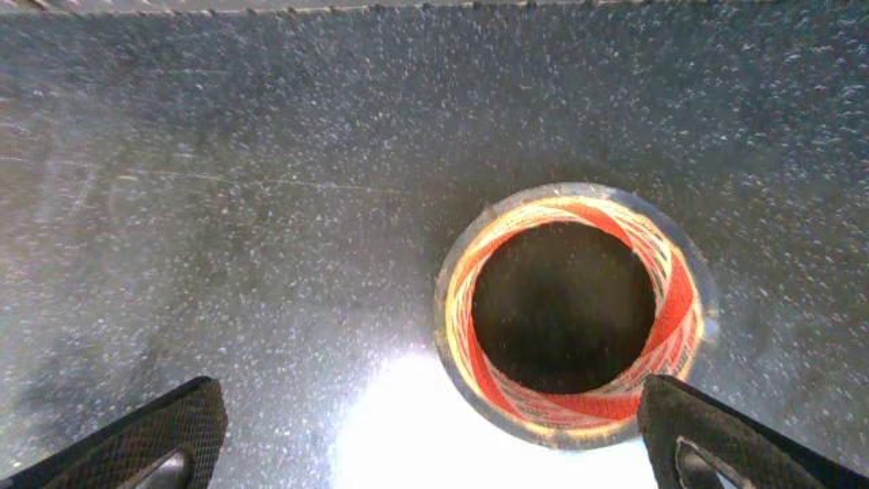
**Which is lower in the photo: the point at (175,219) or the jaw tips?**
the jaw tips

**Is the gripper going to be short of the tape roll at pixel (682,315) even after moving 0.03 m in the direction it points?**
yes

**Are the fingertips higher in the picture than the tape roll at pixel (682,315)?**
no

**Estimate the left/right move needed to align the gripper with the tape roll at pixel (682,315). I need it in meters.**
right: 0.083 m

